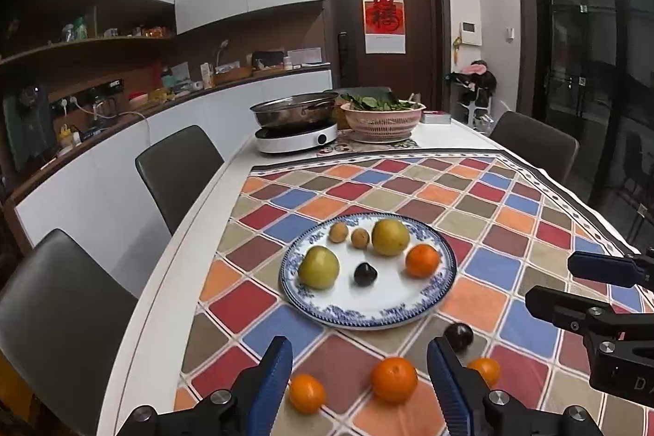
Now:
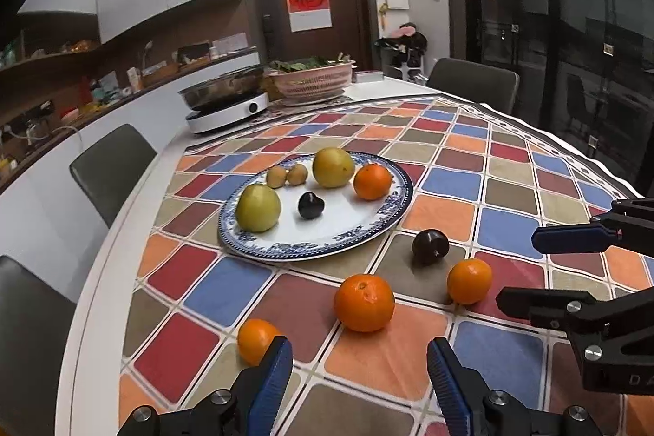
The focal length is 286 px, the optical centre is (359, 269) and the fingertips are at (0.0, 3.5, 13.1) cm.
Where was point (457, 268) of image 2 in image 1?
[473, 365]
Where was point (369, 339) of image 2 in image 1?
[392, 408]
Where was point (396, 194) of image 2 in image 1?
[440, 276]
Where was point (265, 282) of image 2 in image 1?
[316, 339]
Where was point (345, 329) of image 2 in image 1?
[374, 395]
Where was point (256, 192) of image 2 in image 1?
[319, 257]
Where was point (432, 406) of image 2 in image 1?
out of view
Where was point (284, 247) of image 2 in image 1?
[337, 311]
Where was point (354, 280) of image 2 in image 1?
[389, 361]
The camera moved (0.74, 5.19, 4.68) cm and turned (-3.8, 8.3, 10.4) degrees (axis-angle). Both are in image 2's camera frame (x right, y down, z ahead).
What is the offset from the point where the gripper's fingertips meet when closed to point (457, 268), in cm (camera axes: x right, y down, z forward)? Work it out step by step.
Match in image 1: (473, 365)
Lens distortion: too large to triangulate
Depth by eye ≈ 19.2 cm
Right of the camera ≈ 6.8 cm
Down from the camera ≈ -0.1 cm
Offset = (right, down, depth) − fingertips = (6.8, -0.1, 19.2) − (0.0, 3.5, 13.1) = (6.8, -3.6, 6.1) cm
Between the fingers? no
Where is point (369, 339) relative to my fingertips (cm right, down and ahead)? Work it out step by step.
Match in image 1: (392, 408)
Lens distortion: too large to triangulate
Depth by eye ≈ 19.0 cm
Right of the camera = (x − centre x) × depth / focal length = (369 − 359) × 19.0 / 286 = 0.7 cm
Down from the camera = (y − centre y) × depth / focal length = (339 − 269) × 19.0 / 286 = 4.7 cm
Offset = (right, down, depth) − fingertips = (0.7, 4.7, 19.0) − (0.0, 3.5, 13.1) = (0.7, 1.2, 5.9) cm
Between the fingers? no
